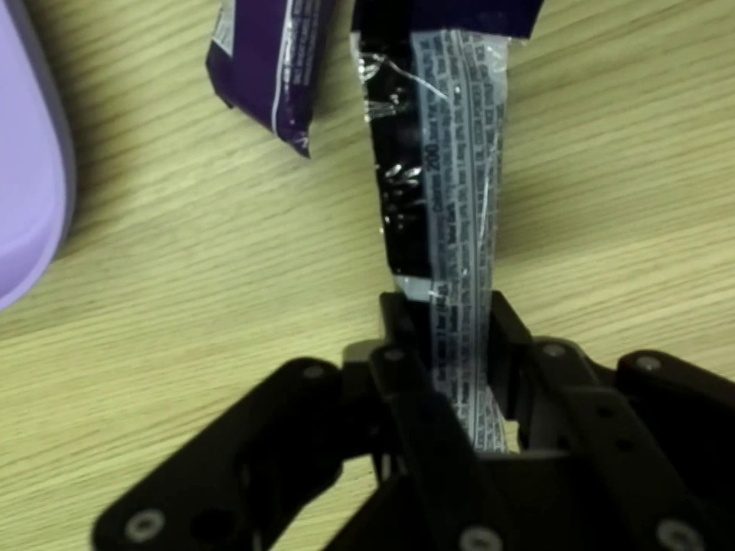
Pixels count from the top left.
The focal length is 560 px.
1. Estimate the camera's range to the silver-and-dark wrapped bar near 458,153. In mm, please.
It's 138 mm away.
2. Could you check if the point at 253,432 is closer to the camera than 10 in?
yes
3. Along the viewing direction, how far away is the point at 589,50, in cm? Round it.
Estimated at 19 cm.
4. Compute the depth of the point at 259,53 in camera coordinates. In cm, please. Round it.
17 cm.
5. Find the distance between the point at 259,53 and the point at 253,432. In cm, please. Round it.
Close to 12 cm.
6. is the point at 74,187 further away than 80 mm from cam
yes
